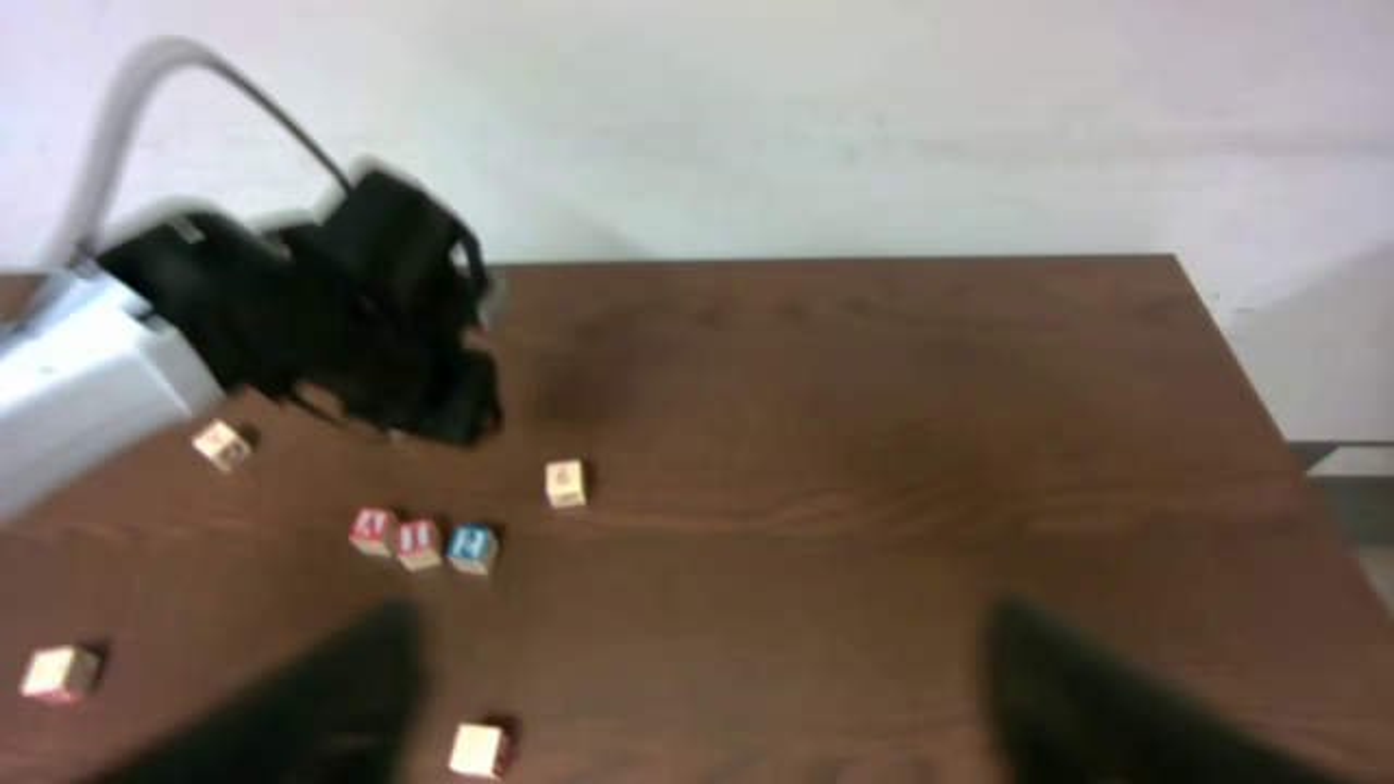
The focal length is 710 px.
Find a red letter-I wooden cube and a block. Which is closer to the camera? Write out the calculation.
Red letter-I wooden cube: at (419, 536), depth ≈ 60.2 cm
Block: at (59, 674), depth ≈ 54.0 cm
Depths: 54.0 < 60.2
Closer: block
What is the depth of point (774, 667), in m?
0.560
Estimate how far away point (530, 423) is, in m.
0.706
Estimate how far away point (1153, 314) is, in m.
0.771
